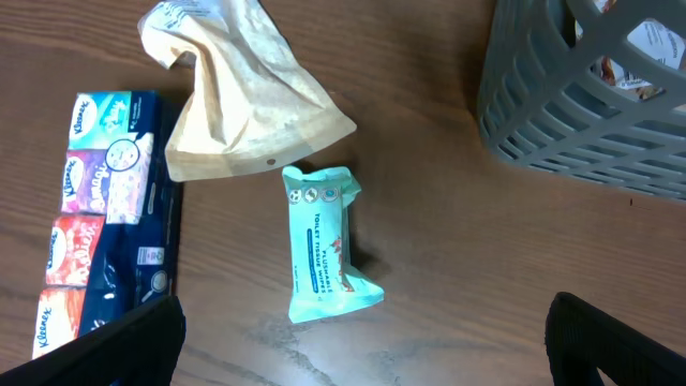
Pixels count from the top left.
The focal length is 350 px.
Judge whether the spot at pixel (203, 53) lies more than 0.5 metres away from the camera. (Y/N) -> N
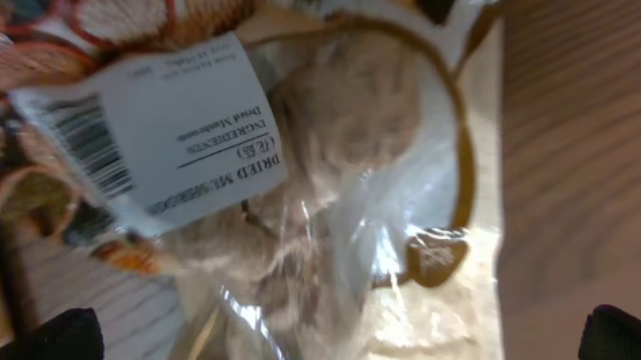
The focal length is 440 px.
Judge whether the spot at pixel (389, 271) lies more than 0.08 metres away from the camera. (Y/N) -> Y
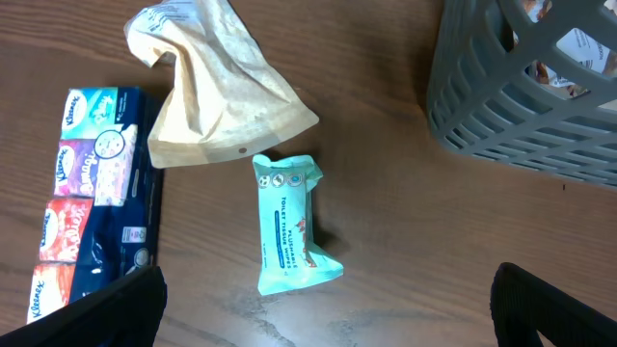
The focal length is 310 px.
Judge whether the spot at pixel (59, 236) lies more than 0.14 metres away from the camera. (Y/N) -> Y
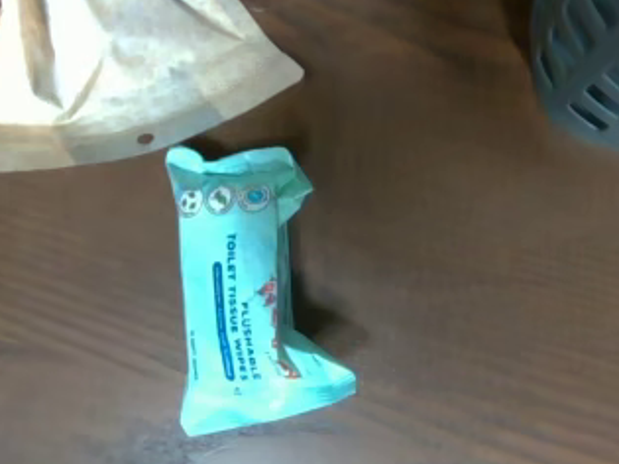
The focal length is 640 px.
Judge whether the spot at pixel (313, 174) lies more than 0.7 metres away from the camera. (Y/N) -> N
